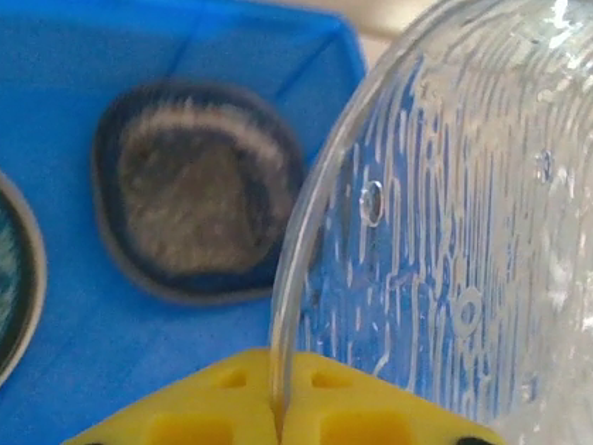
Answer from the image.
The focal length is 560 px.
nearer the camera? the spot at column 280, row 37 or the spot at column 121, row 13 That's the spot at column 121, row 13.
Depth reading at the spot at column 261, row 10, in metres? That's 0.321 m.
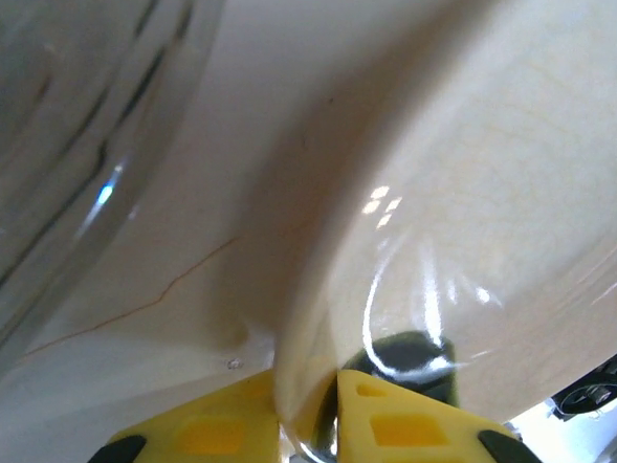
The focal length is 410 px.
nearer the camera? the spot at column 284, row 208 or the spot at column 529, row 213 That's the spot at column 284, row 208.
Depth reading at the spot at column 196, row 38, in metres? That's 0.048 m.
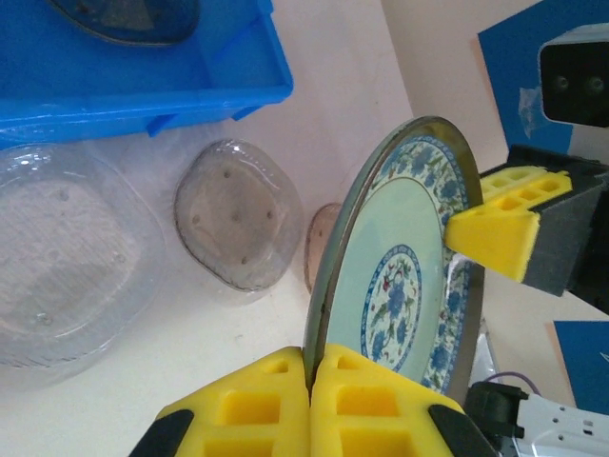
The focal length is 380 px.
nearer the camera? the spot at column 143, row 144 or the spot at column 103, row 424 That's the spot at column 103, row 424.
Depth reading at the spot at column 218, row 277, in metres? That's 0.347 m.
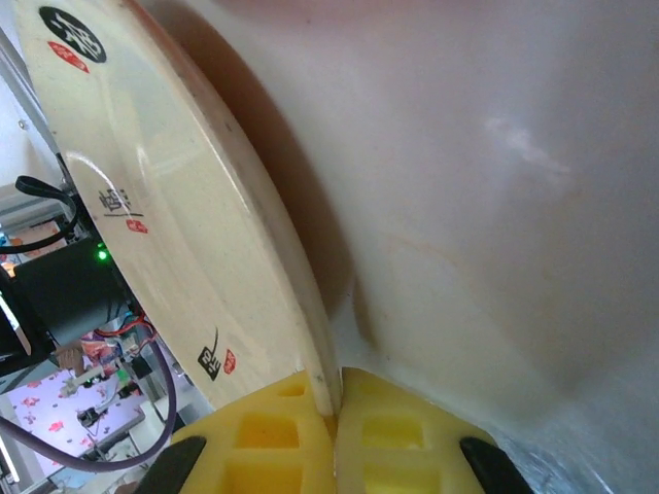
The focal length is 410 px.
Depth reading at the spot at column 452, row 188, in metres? That's 0.048 m.
